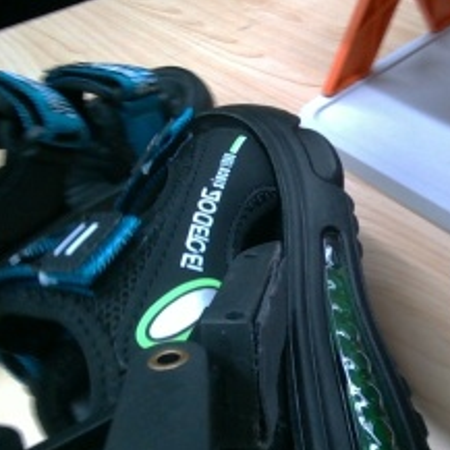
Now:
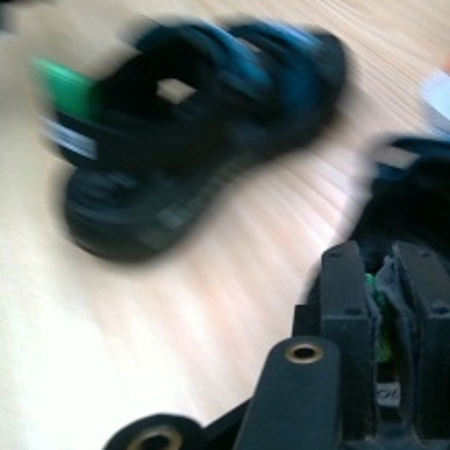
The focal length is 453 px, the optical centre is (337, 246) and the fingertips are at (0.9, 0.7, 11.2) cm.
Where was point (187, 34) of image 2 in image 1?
out of view
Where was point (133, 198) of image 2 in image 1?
out of view
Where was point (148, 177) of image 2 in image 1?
out of view
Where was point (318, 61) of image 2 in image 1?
[154, 95]
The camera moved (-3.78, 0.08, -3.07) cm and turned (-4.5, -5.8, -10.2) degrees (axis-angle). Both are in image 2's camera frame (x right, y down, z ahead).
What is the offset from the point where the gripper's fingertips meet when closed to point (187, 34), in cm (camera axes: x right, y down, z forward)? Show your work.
Match in image 1: out of view, so can't triangulate
Depth by eye ≈ 20.2 cm
Right of the camera = (x - centre x) × depth / focal length = (187 - 337) × 20.2 / 453 = -6.7 cm
Down from the camera = (y - centre y) × depth / focal length = (34 - 246) × 20.2 / 453 = -9.5 cm
Offset = (right, down, depth) - fingertips = (-6.7, -9.5, 20.2) - (0.9, 0.7, 11.2) = (-7.6, -10.2, 9.0) cm
Between the fingers? no
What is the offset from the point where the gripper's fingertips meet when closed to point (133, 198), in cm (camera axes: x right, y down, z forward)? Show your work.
Match in image 1: out of view, so can't triangulate
Depth by eye ≈ 21.6 cm
Right of the camera = (x - centre x) × depth / focal length = (133 - 337) × 21.6 / 453 = -9.7 cm
Down from the camera = (y - centre y) × depth / focal length = (198 - 246) × 21.6 / 453 = -2.3 cm
Offset = (right, down, depth) - fingertips = (-9.7, -2.3, 21.6) - (0.9, 0.7, 11.2) = (-10.6, -3.0, 10.4) cm
Between the fingers? no
